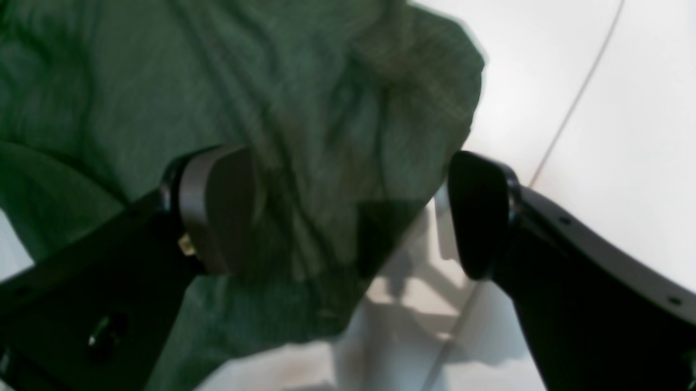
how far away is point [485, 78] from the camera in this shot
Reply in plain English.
The range from the camera to point [485, 78] is 146 mm.
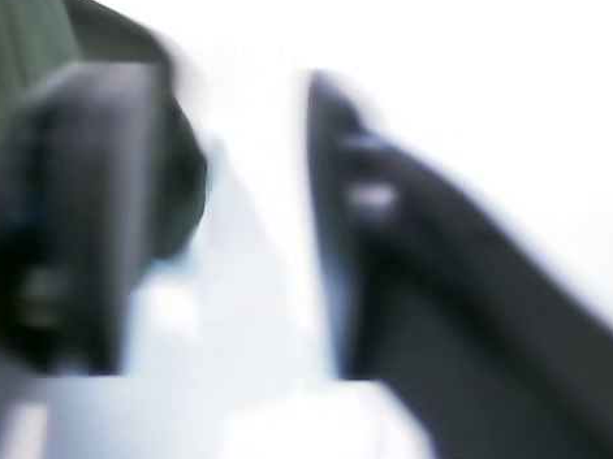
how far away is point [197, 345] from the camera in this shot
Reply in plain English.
The range from the camera to point [197, 345] is 265 mm.
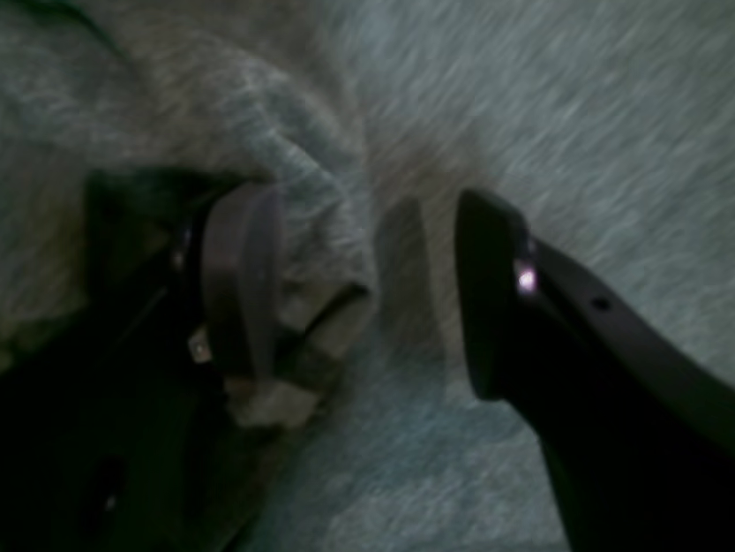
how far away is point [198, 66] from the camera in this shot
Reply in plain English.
The range from the camera to point [198, 66] is 101 mm.
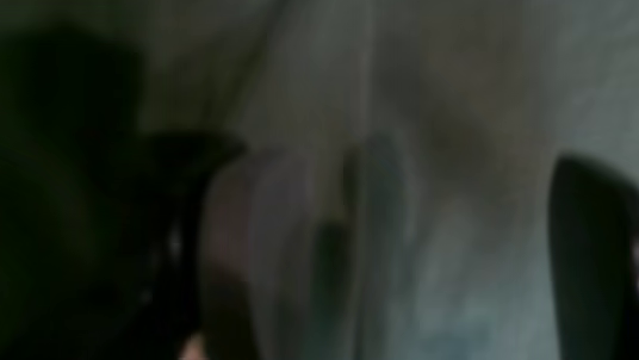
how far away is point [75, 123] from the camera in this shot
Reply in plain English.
The range from the camera to point [75, 123] is 173 mm.
